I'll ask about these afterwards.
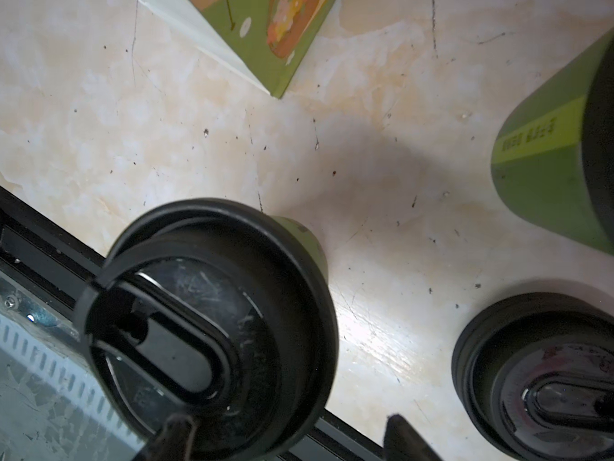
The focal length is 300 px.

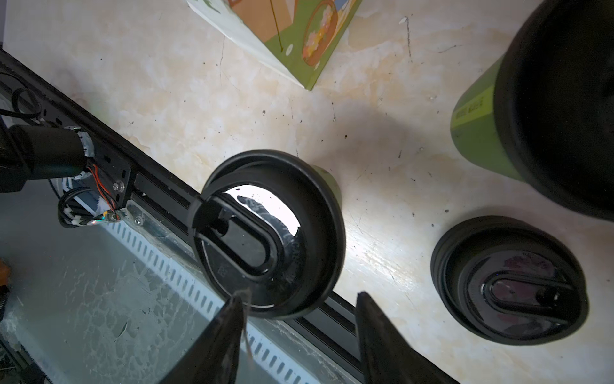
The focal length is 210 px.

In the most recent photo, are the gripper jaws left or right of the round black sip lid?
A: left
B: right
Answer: A
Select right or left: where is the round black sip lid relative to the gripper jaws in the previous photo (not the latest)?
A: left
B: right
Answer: A
